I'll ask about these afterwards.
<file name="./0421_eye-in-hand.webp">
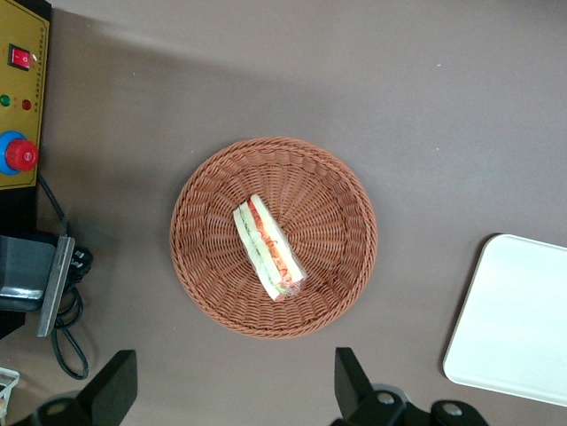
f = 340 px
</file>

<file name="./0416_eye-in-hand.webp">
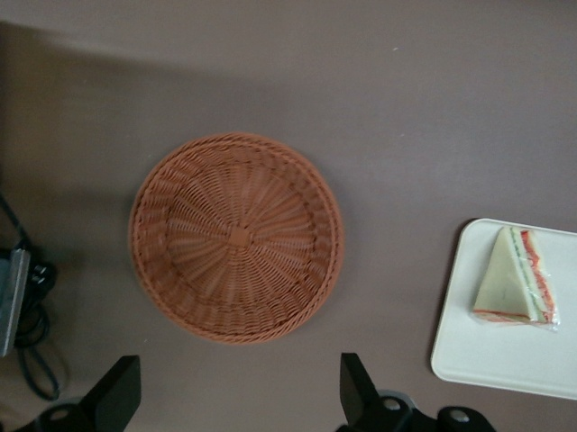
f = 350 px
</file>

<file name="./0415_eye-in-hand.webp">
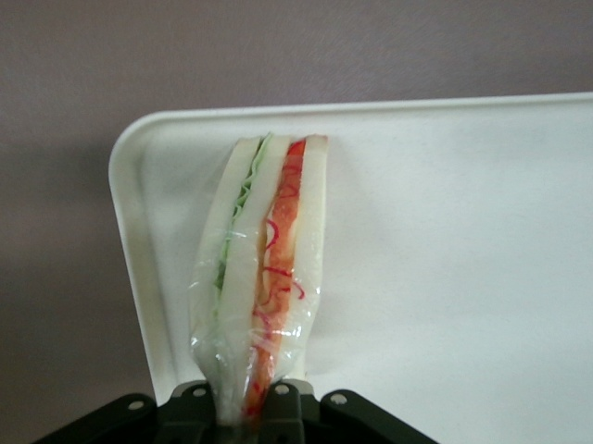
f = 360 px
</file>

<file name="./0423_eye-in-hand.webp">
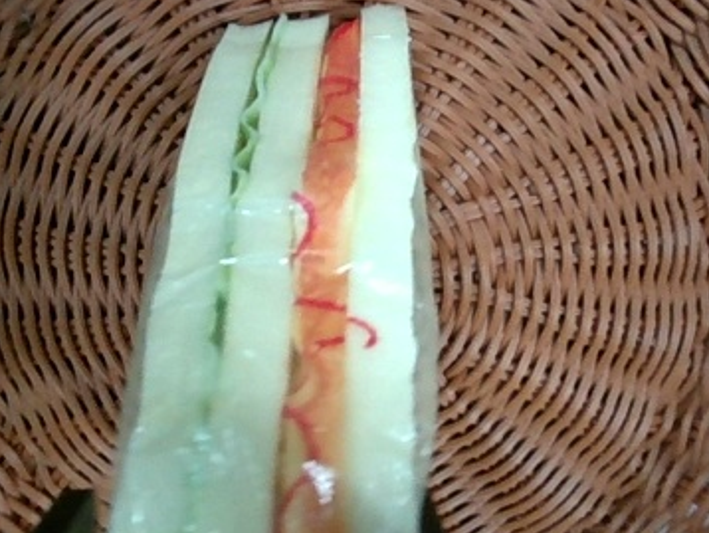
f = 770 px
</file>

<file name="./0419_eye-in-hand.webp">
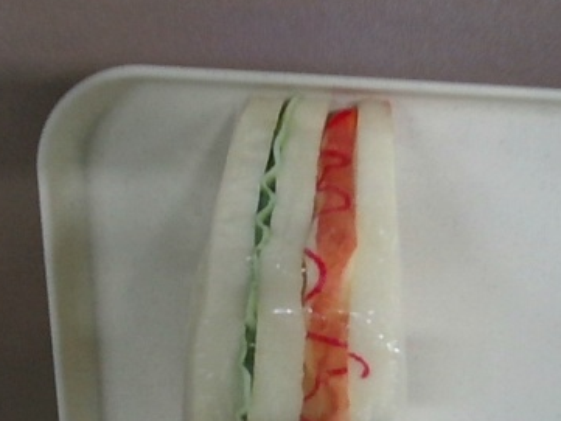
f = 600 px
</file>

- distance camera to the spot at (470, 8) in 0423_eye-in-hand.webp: 204 mm
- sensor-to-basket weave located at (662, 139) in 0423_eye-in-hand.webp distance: 211 mm
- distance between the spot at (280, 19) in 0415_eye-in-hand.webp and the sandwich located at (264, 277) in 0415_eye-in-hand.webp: 135 mm
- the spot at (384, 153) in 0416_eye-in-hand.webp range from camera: 515 mm
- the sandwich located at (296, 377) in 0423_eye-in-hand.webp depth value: 136 mm
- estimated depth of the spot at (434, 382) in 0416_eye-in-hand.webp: 567 mm
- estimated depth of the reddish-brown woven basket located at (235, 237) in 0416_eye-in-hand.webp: 515 mm
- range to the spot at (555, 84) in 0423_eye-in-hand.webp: 208 mm
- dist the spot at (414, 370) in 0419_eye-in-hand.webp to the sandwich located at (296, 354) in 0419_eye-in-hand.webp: 109 mm
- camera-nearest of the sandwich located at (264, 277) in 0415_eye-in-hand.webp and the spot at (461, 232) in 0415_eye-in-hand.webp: The sandwich located at (264, 277) in 0415_eye-in-hand.webp
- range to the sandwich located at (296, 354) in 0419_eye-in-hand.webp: 134 mm
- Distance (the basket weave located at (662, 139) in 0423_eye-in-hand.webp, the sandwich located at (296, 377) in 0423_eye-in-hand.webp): 133 mm
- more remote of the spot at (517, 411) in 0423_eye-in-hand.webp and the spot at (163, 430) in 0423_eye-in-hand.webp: The spot at (517, 411) in 0423_eye-in-hand.webp
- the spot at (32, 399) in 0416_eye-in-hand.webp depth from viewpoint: 566 mm
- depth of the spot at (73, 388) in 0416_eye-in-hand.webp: 564 mm
